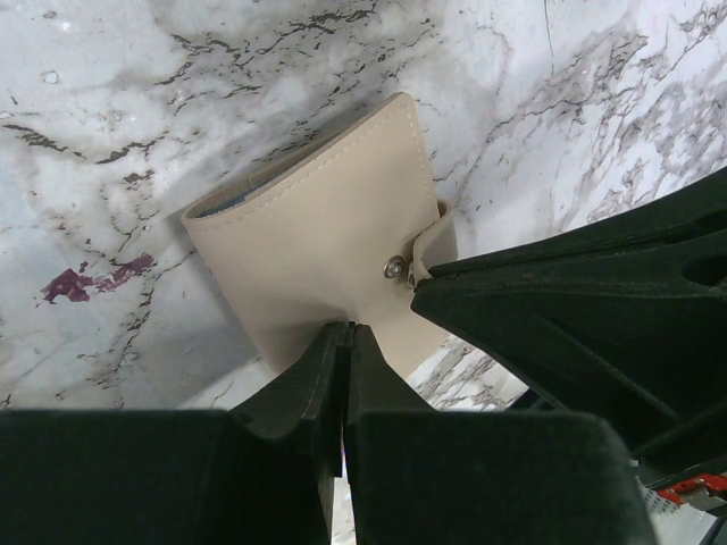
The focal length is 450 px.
Relative to the camera, the point at (502, 157) sits at a depth of 196 mm.
Along the camera's viewing axis, the point at (535, 251) is 129 mm out.
The point at (358, 73) appears at a camera distance of 135 mm.
In this image, the depth of the point at (460, 181) is roughly 184 mm.
The real-world distance between the point at (215, 57) and the point at (460, 181) is approximately 108 mm.
From the look of it, the point at (316, 183) is 117 mm from the camera.
